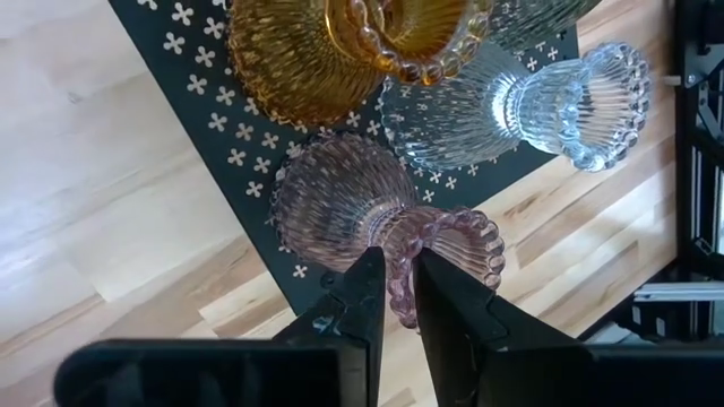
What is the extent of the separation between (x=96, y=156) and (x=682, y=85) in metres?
0.63

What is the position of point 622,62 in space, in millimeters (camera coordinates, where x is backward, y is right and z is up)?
(-104, 74, 42)

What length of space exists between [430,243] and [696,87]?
1.817 ft

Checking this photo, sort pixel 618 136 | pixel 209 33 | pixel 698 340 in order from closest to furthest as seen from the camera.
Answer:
pixel 618 136 → pixel 209 33 → pixel 698 340

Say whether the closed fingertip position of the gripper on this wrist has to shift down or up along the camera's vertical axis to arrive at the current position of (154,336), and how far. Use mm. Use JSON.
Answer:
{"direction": "down", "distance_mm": 88}

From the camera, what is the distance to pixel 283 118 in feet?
0.51

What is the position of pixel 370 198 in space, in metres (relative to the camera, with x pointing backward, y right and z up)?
(-0.145, 0.002, 0.004)

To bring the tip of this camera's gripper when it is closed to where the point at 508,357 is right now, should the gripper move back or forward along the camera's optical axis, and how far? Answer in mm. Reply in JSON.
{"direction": "back", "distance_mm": 60}

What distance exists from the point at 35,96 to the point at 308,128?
0.19m

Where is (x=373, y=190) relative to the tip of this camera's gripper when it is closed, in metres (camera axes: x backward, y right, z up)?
(-0.038, -0.006, 0.026)

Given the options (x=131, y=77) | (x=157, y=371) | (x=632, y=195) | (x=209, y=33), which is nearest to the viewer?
(x=157, y=371)

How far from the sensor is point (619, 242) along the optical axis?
525mm

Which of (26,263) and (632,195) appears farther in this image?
(632,195)

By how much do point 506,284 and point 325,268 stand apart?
333 millimetres

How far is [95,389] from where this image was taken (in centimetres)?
3.6

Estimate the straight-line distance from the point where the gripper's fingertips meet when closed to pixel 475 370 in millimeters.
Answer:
50

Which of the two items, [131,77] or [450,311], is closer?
[450,311]

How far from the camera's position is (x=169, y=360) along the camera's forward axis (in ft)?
0.12

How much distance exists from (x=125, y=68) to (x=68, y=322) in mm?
193

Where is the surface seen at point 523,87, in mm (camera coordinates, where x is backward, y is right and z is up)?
(-131, 57, 43)

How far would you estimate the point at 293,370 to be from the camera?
35 millimetres

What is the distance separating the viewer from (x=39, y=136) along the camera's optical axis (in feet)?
0.77

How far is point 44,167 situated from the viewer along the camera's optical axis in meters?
0.24

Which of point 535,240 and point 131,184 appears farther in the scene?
point 535,240

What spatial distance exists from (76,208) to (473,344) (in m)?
0.29

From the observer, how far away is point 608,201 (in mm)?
486

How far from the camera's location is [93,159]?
9.77 inches
